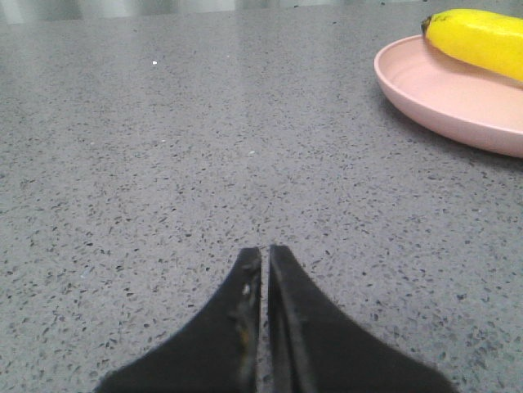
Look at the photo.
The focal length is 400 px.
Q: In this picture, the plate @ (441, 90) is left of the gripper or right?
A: Right.
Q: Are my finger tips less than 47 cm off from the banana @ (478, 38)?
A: Yes.
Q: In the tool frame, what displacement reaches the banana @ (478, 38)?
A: 17.3 cm right, then 6.4 cm up, then 23.8 cm forward.
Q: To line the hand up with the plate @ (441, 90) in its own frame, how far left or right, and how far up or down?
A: 14.9 cm right, then 2.4 cm up.
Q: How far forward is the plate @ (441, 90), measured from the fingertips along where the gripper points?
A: 23.5 cm.
